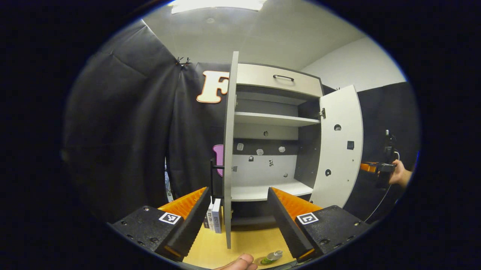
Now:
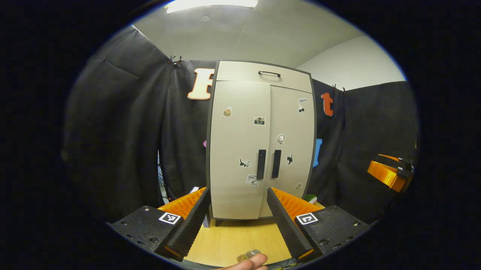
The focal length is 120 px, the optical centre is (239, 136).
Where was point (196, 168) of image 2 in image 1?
[205, 173]
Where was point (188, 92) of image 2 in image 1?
[197, 94]
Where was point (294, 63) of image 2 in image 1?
[296, 68]
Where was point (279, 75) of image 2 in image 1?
[292, 79]
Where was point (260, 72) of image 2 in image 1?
[274, 76]
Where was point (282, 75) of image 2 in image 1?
[295, 79]
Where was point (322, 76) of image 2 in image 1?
[325, 80]
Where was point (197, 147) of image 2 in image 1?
[206, 153]
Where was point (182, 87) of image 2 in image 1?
[190, 89]
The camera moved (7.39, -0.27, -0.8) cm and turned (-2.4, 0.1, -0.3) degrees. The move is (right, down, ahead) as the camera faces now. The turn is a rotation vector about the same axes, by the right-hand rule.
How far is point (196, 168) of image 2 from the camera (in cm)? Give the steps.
Same point in image 1: (205, 173)
Lens distortion: too large to triangulate
Depth by eye ≈ 84.3 cm
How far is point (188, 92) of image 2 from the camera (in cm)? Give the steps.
Same point in image 1: (197, 94)
Lens distortion: too large to triangulate
Depth by eye ≈ 78.1 cm
